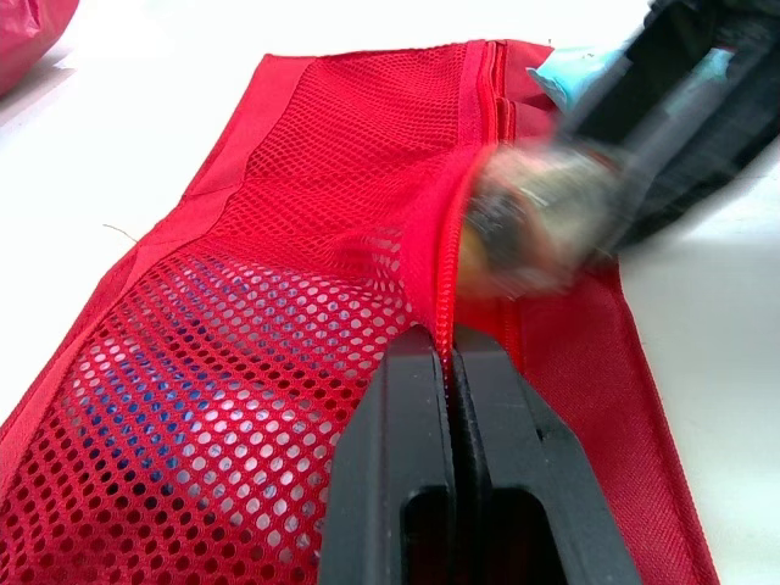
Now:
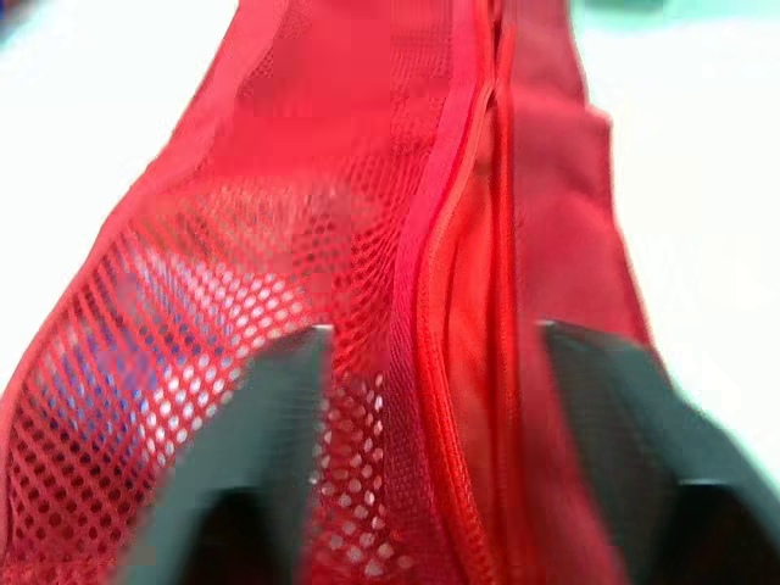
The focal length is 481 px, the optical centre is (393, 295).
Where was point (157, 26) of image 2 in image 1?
[142, 131]
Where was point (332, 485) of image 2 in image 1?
out of view
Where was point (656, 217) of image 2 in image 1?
[754, 423]
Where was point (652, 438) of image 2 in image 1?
on the gripper
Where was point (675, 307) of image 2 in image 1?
out of view
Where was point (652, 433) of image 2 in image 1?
on the gripper
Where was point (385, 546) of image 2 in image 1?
out of view
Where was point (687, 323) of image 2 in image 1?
out of view
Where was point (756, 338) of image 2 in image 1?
out of view
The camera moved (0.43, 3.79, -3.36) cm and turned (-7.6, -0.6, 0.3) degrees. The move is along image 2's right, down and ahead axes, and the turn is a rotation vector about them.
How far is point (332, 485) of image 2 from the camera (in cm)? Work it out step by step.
In image 1: out of view, so can't triangulate
Estimated depth ≈ 10.5 cm
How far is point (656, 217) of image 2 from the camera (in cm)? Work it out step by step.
In image 1: (754, 423)
Lens distortion: small
With the camera's turn undone = (754, 423) rotated by (7.6, 0.6, -0.3) degrees = (753, 356)
Parallax in y = 356 − 217 = 139 px
Pixels from centre = 356 − 295 = 61 px
Depth = (focal length × move down − pixels from centre × move ahead) / parallax = (481 × 3.79 − 61 × (-3.36)) / 139 = (1822.99 − (-204.96)) / 139 = 2027.95 / 139 = 14.6 cm
